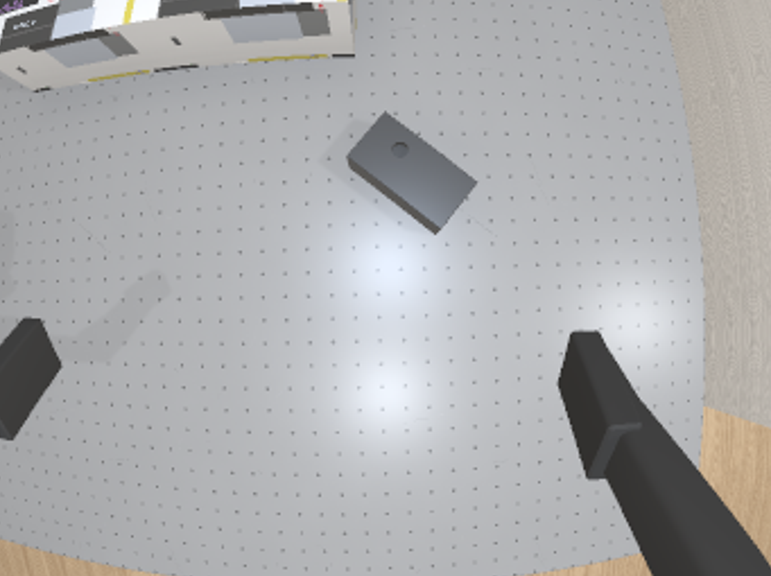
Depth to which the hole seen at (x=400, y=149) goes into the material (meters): 0.006
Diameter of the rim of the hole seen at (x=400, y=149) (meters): 0.010
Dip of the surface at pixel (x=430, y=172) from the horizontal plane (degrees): 0
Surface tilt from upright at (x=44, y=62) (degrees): 0
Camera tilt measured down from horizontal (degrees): 89
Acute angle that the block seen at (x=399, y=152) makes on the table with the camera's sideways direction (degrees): 38
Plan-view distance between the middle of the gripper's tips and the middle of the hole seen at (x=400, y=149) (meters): 0.098
